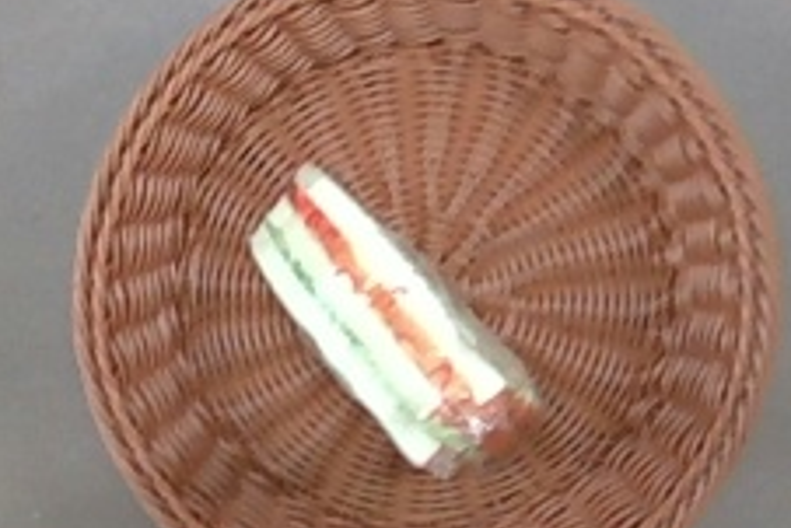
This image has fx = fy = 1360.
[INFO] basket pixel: (201, 386)
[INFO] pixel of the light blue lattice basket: no light blue lattice basket visible
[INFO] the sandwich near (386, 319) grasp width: 53 mm
